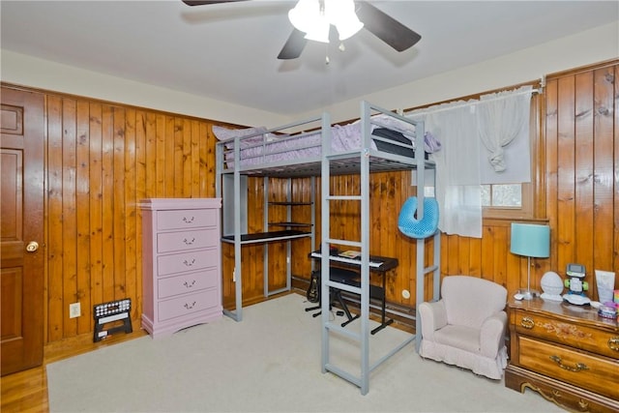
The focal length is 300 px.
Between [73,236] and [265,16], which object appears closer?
[265,16]

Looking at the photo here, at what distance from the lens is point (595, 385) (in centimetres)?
185

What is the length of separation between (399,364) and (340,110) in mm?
2852

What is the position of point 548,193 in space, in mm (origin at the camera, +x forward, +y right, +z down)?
(2375, 1877, -99)

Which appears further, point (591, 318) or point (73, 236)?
point (73, 236)

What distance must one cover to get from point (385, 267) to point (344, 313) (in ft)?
2.98

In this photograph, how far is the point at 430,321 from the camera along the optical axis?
2469mm

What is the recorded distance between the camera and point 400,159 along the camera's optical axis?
2.41m

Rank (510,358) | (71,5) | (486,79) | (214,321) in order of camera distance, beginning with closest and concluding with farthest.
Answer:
(71,5) → (510,358) → (486,79) → (214,321)

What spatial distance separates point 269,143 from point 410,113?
148cm

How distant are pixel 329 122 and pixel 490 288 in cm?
191

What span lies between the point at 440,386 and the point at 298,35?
2.51 meters

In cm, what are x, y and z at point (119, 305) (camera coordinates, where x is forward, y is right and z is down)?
(302, -190, 98)

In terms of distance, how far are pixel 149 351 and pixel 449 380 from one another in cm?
249

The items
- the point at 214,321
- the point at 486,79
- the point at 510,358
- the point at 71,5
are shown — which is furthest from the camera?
the point at 214,321

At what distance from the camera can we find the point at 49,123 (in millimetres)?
2641

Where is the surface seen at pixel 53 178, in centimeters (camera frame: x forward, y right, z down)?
(267, -225, -25)

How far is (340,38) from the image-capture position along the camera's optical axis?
64.1 inches

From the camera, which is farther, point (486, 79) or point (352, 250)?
point (352, 250)

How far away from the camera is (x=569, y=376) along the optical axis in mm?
1939

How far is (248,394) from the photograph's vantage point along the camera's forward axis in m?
2.10

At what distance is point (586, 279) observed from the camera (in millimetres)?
2232

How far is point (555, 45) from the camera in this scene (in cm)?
231
